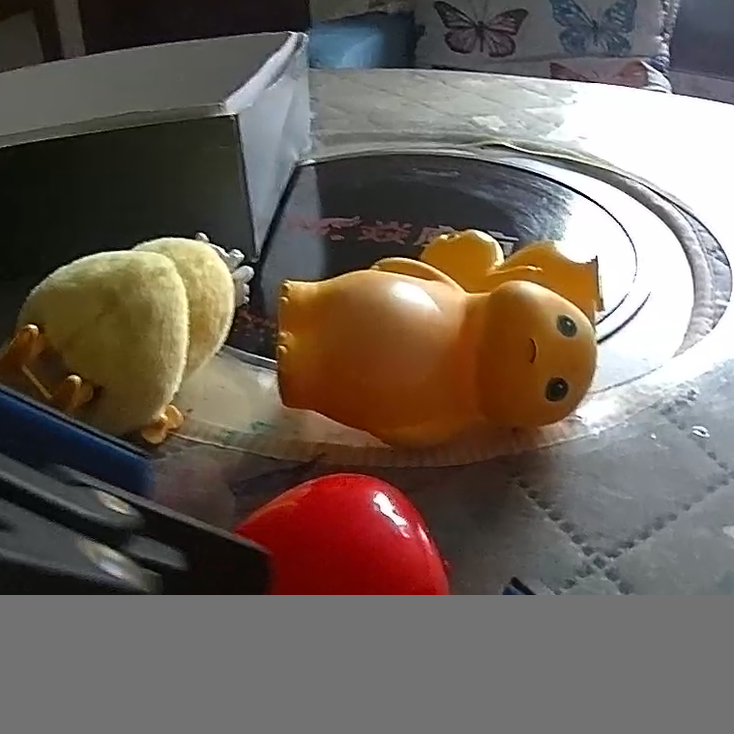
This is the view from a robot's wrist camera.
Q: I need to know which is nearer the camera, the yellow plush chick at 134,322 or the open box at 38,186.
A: the yellow plush chick
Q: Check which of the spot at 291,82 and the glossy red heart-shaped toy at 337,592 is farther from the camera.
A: the spot at 291,82
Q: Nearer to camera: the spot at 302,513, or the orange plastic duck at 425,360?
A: the spot at 302,513
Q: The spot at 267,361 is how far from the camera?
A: 25.9 centimetres
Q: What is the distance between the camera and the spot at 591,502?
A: 18.9 centimetres
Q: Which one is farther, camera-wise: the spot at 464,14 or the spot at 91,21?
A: the spot at 91,21
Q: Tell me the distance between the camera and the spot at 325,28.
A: 156.0 centimetres
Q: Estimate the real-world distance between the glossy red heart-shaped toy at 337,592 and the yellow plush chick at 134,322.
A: 9.2 centimetres
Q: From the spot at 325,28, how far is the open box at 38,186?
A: 138.5 centimetres
